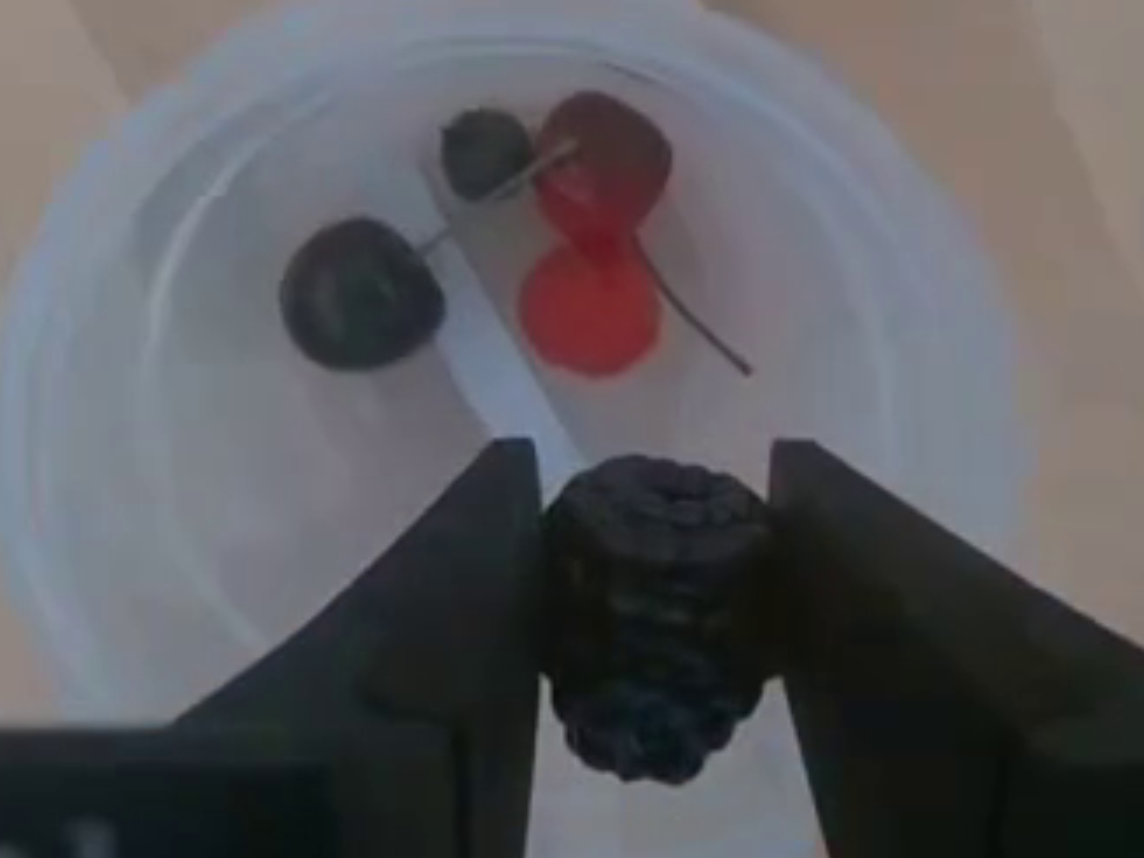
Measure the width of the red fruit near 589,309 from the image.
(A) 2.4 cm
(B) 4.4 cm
(A)
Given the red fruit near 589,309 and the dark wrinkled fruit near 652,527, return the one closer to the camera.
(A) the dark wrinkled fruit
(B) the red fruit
(A)
